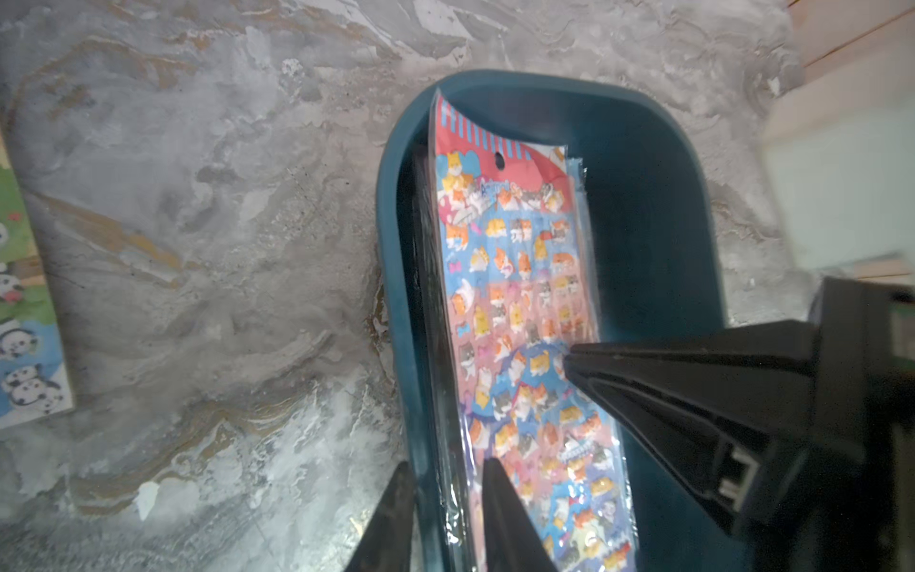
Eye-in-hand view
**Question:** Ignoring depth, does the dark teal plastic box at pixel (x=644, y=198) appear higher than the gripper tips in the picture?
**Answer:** Yes

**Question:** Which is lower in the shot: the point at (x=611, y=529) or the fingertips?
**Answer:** The point at (x=611, y=529)

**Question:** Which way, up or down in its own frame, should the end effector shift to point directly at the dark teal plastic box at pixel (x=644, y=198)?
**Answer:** Up

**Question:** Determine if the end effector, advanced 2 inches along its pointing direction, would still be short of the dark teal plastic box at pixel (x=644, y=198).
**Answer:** Yes

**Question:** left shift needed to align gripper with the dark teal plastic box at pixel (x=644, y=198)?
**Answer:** No

